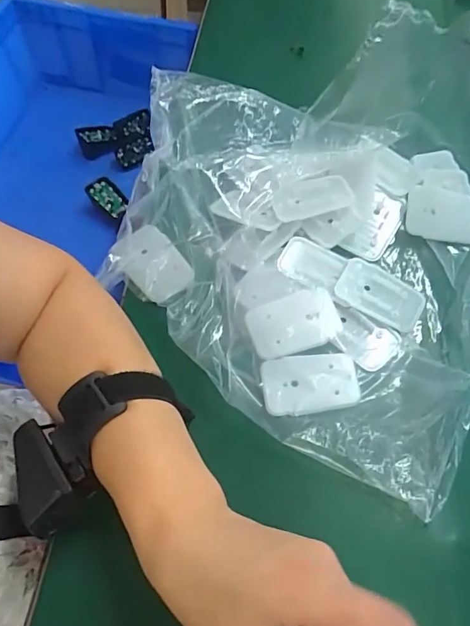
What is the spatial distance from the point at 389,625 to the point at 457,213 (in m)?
0.321

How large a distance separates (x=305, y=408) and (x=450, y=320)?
0.433 feet

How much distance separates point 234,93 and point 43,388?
0.275 meters

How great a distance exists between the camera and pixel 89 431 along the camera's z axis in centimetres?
24.5

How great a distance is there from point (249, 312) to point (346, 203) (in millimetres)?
129

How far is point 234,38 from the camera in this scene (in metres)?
0.956

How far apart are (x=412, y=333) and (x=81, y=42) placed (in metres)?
0.757

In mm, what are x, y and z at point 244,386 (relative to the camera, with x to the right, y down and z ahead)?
(7, 53, 309)

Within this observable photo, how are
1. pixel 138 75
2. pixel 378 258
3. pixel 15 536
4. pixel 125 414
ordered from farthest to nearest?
pixel 138 75 > pixel 378 258 > pixel 15 536 > pixel 125 414

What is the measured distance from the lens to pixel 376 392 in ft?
1.002

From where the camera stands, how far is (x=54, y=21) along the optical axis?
2.545 feet

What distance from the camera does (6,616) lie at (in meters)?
0.281

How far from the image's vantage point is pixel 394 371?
31.5 centimetres

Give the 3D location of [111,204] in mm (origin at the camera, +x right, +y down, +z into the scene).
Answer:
(-188, -163, 714)

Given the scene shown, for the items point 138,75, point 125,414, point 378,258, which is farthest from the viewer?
point 138,75

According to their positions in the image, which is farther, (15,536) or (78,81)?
(78,81)

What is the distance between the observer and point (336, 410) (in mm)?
296

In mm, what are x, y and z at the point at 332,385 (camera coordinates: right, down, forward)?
(71, 52, 305)

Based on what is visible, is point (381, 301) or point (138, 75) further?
point (138, 75)

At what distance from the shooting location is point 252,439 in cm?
29.4

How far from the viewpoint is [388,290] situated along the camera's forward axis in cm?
34.4

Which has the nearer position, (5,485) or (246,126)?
(5,485)

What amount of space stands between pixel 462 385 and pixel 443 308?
82mm
